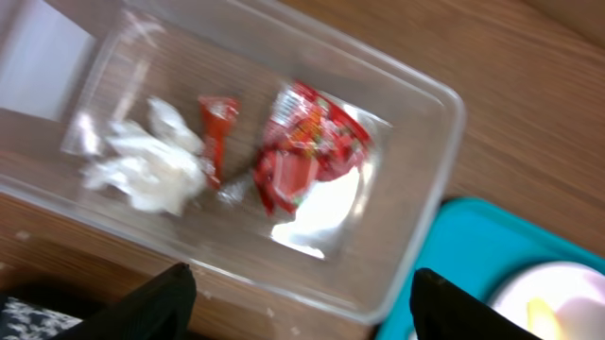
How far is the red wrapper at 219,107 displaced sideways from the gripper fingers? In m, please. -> Maybe 0.079 m left.
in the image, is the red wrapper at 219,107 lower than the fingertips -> No.
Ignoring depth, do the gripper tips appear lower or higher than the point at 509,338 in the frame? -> The gripper tips are higher in the frame.
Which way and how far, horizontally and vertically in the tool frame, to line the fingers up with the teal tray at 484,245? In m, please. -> The gripper should go 0.196 m right and 0.146 m down.
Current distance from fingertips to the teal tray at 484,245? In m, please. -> Around 0.311 m to the teal tray.
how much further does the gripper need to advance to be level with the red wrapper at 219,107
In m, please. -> 0.215 m in the pointing direction.
